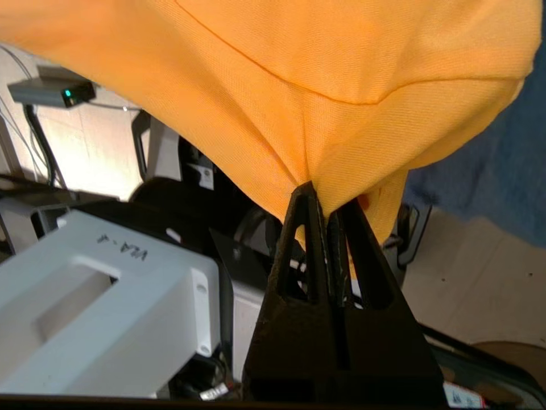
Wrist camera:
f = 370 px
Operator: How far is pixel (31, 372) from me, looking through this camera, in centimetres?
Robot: 26.0 cm
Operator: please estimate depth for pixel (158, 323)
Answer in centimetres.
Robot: 33.1 cm
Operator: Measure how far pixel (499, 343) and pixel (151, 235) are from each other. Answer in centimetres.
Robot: 97.2 cm
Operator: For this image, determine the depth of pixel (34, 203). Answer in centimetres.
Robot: 42.5 cm
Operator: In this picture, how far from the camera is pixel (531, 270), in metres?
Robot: 0.790 m
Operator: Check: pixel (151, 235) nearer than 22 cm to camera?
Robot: no
